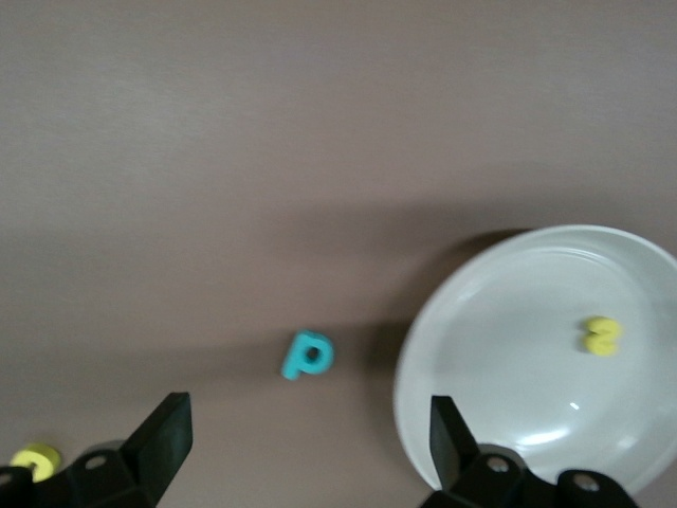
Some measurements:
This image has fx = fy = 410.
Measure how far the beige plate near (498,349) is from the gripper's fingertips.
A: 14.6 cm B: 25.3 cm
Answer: A
